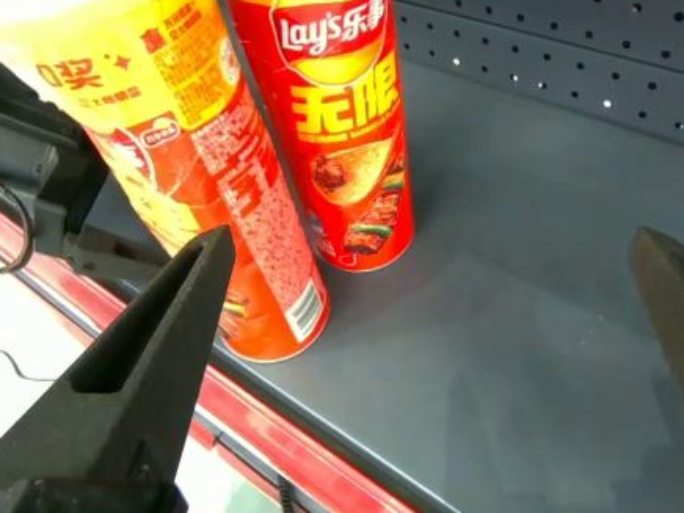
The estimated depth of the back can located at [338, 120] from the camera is 8 inches.
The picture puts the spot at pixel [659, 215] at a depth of 12 inches.
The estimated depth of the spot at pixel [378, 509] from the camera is 9 inches.
